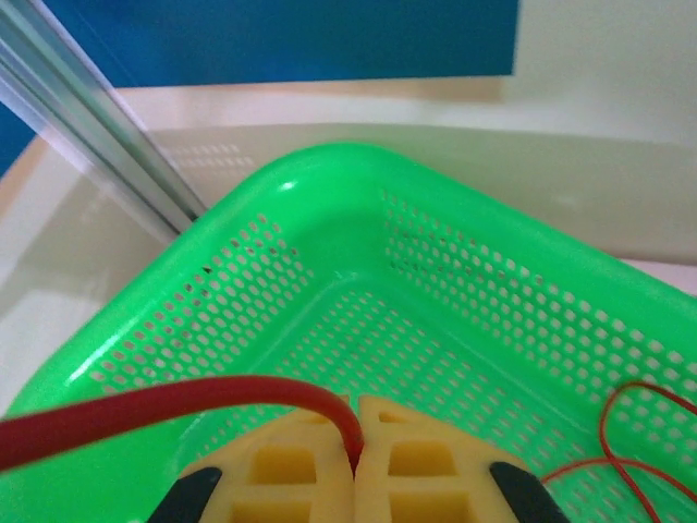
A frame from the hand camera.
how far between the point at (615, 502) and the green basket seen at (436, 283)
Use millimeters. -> 140mm
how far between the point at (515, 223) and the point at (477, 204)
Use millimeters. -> 21mm
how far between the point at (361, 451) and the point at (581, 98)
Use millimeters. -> 204mm
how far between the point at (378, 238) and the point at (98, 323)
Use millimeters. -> 163mm
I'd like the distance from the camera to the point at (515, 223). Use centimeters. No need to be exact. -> 19cm
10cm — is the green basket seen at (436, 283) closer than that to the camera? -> Nope
